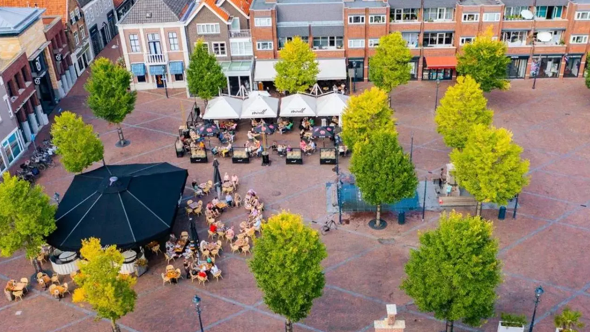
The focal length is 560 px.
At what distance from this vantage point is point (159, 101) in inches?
2319

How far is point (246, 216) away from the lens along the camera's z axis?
3925 cm

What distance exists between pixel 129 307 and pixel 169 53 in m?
37.5

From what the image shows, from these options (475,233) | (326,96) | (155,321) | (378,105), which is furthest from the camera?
(326,96)

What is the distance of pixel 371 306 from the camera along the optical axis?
30492 millimetres

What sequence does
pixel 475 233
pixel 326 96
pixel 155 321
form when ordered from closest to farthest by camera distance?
pixel 475 233 → pixel 155 321 → pixel 326 96

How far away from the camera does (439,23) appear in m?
58.4

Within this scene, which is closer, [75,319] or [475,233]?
[475,233]

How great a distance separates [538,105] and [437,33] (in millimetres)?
13089

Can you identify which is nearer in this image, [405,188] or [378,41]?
[405,188]

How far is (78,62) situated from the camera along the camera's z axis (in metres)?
66.7

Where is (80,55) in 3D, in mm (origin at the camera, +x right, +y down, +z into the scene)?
(-24953, -12831, 66975)

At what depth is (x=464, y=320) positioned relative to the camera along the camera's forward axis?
87.5ft

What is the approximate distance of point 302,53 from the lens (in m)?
52.7

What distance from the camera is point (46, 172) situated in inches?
1825

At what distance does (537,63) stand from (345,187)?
104 ft

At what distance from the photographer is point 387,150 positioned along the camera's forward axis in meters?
34.1

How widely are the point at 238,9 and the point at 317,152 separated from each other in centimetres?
1981

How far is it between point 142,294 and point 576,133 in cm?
3833

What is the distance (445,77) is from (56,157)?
1565 inches

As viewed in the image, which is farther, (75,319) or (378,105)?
(378,105)

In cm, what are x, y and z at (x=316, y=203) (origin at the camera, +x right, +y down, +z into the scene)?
(156, 266, 3996)

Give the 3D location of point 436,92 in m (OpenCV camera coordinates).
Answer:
(14.66, -7.58, 57.52)
